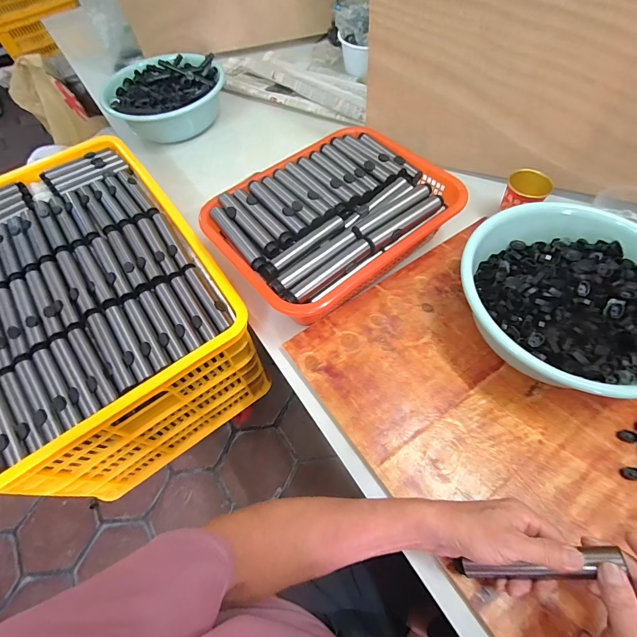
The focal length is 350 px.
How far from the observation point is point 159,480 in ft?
3.512

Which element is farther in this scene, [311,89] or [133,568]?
[311,89]

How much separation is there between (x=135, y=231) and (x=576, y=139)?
0.794m

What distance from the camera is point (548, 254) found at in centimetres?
51.9

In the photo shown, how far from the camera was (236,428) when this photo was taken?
1139 mm

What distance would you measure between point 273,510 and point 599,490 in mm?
386

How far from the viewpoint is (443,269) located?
60.4 cm

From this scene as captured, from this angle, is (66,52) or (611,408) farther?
(66,52)

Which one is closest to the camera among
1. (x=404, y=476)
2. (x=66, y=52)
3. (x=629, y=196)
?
(x=404, y=476)

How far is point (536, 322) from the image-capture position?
47.6cm

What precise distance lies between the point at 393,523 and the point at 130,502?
0.992 meters

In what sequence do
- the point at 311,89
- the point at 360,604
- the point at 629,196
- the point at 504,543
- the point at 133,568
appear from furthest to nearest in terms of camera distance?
the point at 311,89 > the point at 629,196 > the point at 360,604 > the point at 504,543 > the point at 133,568

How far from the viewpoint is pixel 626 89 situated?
1.787 ft

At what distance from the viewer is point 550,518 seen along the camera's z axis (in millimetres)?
411

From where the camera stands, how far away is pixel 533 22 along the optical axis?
1.722 feet

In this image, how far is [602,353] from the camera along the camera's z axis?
0.445 m

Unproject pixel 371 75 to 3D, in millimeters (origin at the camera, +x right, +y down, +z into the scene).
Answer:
(101, -464, 672)

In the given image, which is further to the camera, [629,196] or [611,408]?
[629,196]

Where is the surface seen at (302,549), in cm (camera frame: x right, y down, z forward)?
(-1.7, 23.4, 35.6)

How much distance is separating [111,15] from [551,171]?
120.9cm

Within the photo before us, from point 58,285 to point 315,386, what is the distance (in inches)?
17.66

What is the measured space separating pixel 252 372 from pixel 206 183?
440 millimetres

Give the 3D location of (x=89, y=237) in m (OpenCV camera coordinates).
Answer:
(-0.401, -0.142, 0.619)
